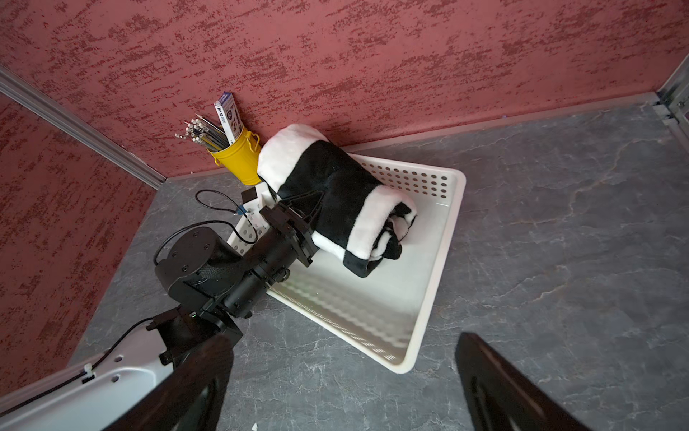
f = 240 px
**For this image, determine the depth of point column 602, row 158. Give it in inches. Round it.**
14 inches

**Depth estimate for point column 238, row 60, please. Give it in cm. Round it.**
44 centimeters

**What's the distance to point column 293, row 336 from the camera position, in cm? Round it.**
40 centimeters

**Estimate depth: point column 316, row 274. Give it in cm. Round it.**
43 centimeters

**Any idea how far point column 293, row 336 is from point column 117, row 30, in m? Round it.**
0.57 meters

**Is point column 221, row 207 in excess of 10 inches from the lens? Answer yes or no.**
yes

